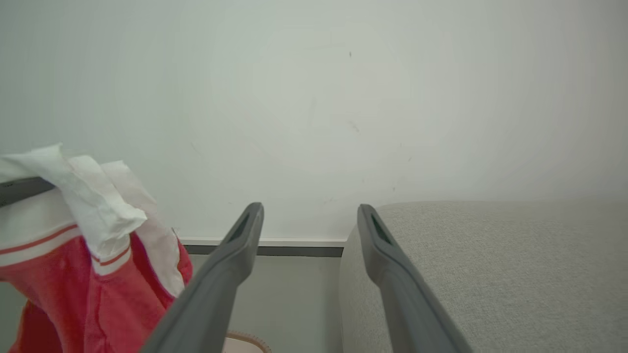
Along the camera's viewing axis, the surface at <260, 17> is 510 millimetres out.
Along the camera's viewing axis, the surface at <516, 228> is 332 millimetres out.
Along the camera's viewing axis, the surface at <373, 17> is 504 millimetres out.
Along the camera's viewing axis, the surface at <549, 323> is 207 millimetres out.
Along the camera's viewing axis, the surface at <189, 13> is 508 millimetres out.
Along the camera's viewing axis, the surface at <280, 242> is 773 millimetres out.
